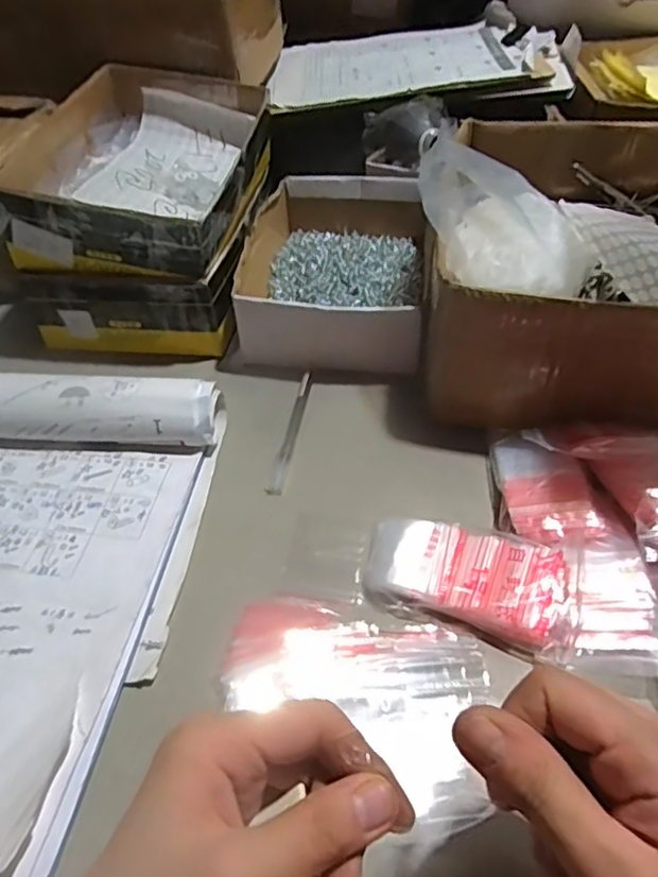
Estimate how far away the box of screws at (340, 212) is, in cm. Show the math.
Edge pixels: (327, 176), (327, 370)
True size across the view ≈ 19.1 cm
Size in pixels = 370 - 176 = 194 px
Focal length ≈ 620 px
Depth = focal length × true size / size in pixels = 620 × 19.1 / 194 = 61.0 cm
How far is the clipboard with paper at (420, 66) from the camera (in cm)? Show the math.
Edge pixels: (269, 80), (560, 58)
True size across the view ≈ 35.5 cm
Size in pixels = √((560 - 269)² + (80 - 58)²) = 292 px
Depth = focal length × true size / size in pixels = 620 × 35.5 / 292 = 75.4 cm
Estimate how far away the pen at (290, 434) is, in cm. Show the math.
Edge pixels: (310, 372), (272, 495)
True size across the view ≈ 10.0 cm
Size in pixels = √((310 - 272)² + (495 - 372)²) = 129 px
Depth = focal length × true size / size in pixels = 620 × 10.0 / 129 = 48.1 cm
